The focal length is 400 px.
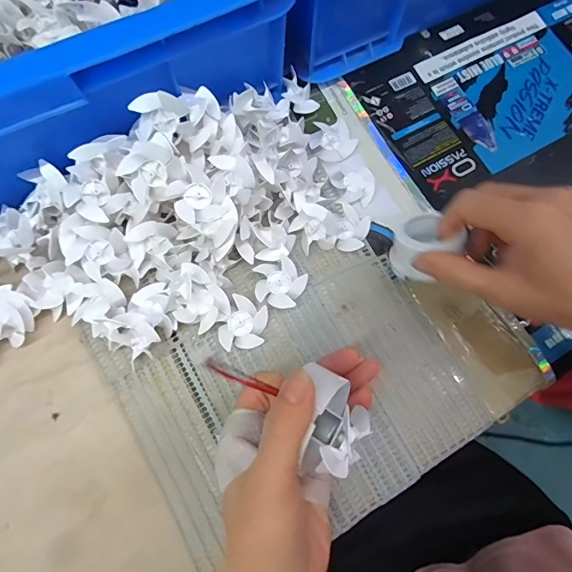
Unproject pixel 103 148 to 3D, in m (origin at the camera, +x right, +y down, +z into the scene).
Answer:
(-0.123, -0.093, 0.274)

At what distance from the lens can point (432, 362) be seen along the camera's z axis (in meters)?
0.30

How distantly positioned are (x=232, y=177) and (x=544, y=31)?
35.6cm

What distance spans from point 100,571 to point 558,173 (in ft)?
1.51

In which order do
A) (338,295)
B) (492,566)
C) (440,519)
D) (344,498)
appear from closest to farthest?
(344,498) → (338,295) → (492,566) → (440,519)

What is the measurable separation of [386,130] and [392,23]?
0.315 ft

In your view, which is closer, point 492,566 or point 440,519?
point 492,566

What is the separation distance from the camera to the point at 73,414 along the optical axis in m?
0.29

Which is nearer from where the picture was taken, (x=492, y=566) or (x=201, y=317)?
(x=201, y=317)

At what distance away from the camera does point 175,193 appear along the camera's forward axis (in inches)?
10.71

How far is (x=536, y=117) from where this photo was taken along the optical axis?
0.36m

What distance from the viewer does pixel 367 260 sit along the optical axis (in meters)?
0.32

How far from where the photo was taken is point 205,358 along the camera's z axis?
0.980ft

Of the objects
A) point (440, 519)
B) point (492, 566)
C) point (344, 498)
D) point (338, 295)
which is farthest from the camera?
point (440, 519)

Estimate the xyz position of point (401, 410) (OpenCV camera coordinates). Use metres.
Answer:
(0.084, 0.089, 0.292)

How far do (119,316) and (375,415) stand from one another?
0.19 m

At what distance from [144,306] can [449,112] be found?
12.31 inches

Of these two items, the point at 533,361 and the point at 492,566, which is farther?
the point at 492,566

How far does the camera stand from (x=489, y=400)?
29.4cm

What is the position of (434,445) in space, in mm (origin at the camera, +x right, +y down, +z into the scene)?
(105, 112, 285)

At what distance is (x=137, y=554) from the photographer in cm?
26.9

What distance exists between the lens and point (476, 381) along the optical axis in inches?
11.75

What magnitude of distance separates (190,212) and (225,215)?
0.076 ft
